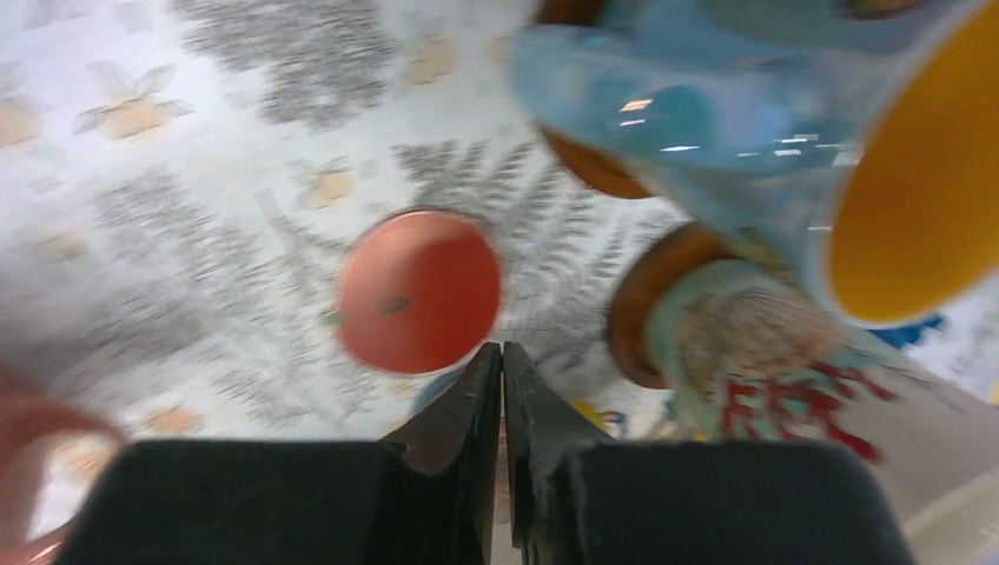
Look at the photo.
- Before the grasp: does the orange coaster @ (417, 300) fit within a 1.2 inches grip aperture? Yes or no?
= No
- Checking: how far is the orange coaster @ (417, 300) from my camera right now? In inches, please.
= 9.1
